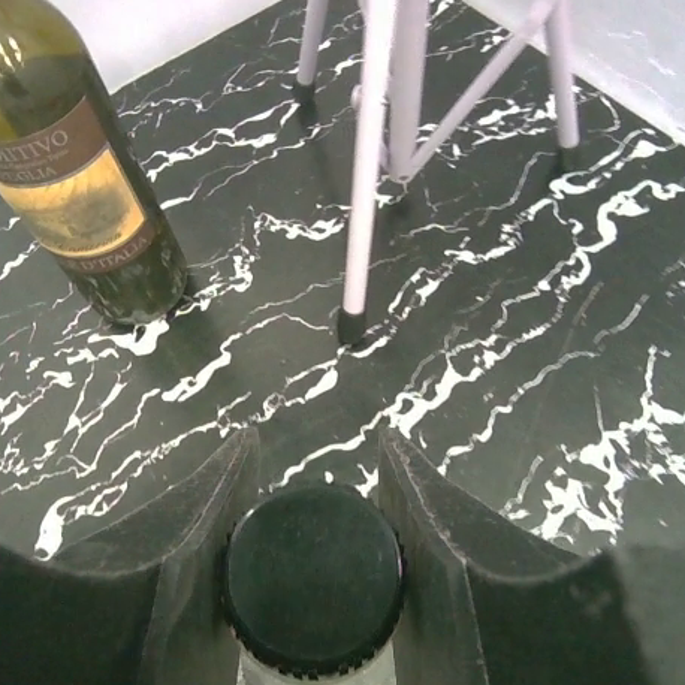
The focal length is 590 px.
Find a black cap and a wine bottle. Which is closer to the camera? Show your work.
Black cap: pixel (313, 587), depth: about 9.7 cm
Wine bottle: pixel (6, 74), depth: about 24.0 cm
Depths: 9.7 < 24.0
Answer: black cap
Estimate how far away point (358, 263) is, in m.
0.344
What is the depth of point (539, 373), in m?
0.374
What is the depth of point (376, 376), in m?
0.381
